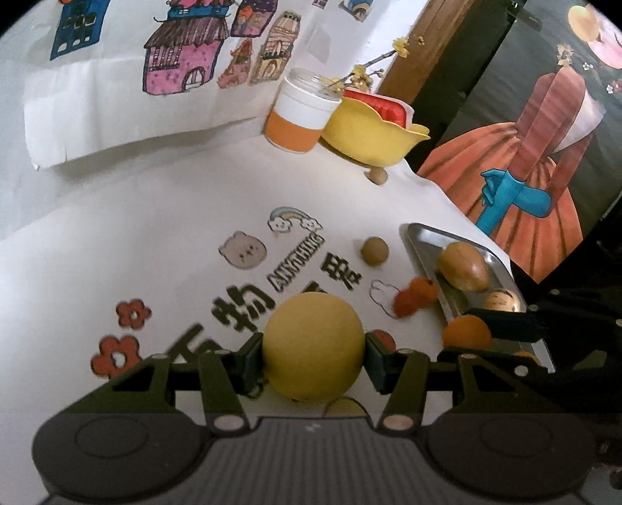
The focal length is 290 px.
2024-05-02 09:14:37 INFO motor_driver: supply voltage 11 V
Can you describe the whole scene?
A black gripper holds a round yellow fruit over a white surface decorated with flowers, a bear face and lettering. Small round fruits lie nearby, some of them on a metal tray, with a bowl and a jar further back. Drawings of colourful houses hang behind, and a painted figure in an orange skirt is on the right.

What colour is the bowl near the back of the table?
Yellow

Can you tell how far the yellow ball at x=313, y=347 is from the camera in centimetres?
11.9 centimetres

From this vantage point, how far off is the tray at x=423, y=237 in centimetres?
35.7 centimetres

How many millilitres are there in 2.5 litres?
There are 2,500 millilitres in 2.5 litres.

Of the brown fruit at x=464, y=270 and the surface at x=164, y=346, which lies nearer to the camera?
the surface at x=164, y=346

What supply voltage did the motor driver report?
The motor driver reported a supply voltage of 11 V.

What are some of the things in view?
Gripper, round fruits, metal tray, bowl, jar, drawings

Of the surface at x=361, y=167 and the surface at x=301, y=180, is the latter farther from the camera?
nope

